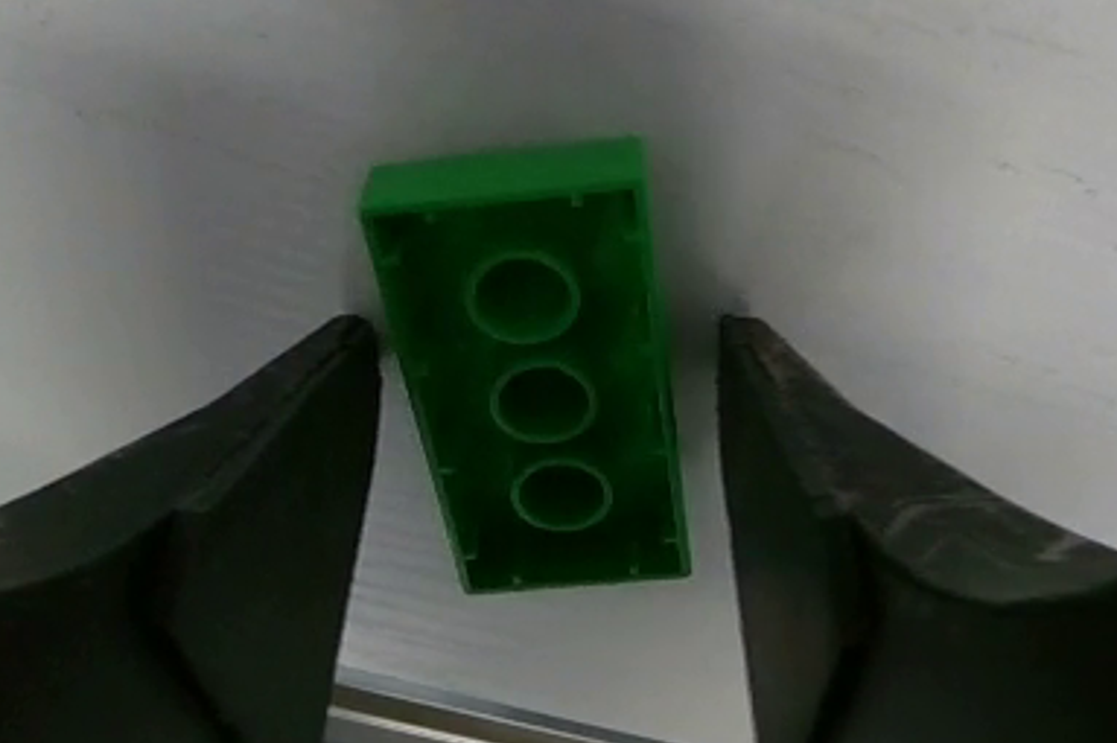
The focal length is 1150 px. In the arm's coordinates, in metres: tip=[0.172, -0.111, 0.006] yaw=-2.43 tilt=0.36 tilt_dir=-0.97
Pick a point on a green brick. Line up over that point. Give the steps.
Green brick: pixel (529, 400)
Going straight down, the gripper lands at: (543, 340)
Offset right in the picture ≈ -0.001 m
Offset up in the picture ≈ -0.002 m
Picture right, in the arm's axes = (cos(yaw), sin(yaw)) = (cos(-2.43), sin(-2.43)) = (-0.757, -0.653)
Picture up, in the arm's axes = (-sin(yaw), cos(yaw)) = (0.653, -0.757)
Move = offset right × picture right + offset up × picture up = -0.001 × (-0.757, -0.653) + (-0.002) × (0.653, -0.757) = (-0.001, 0.002) m
New position = tip + move = (0.172, -0.111) + (-0.001, 0.002) = (0.171, -0.109) m
Distance to move = √((-0.001)² + 0.002²) = 0.002 m
Already lined up (within 0.02 m)? 0.002 < 0.02, so yes
